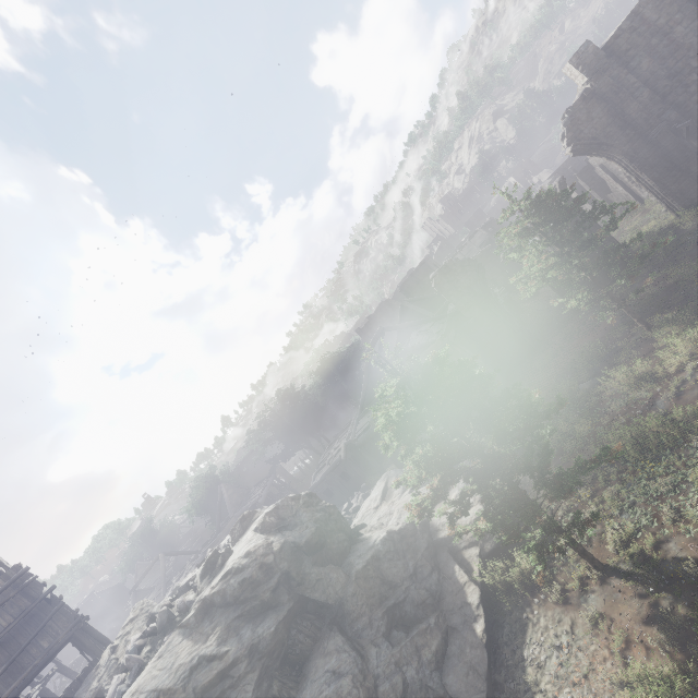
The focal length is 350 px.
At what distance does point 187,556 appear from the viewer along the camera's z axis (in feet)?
177

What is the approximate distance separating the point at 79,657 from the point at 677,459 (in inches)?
2120

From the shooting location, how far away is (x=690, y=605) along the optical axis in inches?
274

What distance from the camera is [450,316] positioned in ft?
85.4

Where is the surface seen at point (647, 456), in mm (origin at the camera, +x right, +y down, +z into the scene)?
(8948, 3222, 10469)

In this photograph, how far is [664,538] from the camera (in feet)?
27.6

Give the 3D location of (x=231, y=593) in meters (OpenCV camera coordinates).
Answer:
(-3.74, 7.81, 11.13)

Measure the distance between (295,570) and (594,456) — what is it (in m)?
9.73

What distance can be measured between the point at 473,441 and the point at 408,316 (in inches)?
1106

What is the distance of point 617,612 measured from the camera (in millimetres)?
7988

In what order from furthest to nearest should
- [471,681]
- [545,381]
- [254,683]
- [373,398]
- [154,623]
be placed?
[373,398] > [545,381] > [154,623] > [254,683] > [471,681]

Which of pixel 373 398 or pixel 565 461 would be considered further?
pixel 373 398

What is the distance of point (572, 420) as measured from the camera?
47.8 feet

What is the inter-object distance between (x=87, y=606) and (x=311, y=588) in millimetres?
74795

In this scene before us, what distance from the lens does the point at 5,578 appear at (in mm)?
15750

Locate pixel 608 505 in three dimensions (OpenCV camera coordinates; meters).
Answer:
(7.61, 4.60, 10.25)

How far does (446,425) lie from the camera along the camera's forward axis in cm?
786

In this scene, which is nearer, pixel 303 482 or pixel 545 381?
pixel 545 381

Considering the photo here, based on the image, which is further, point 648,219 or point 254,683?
point 648,219

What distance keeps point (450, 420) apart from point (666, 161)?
78.5 ft

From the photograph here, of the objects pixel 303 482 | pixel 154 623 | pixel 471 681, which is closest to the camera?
pixel 471 681

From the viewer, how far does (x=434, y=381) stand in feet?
30.9

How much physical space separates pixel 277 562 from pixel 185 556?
51.6 m
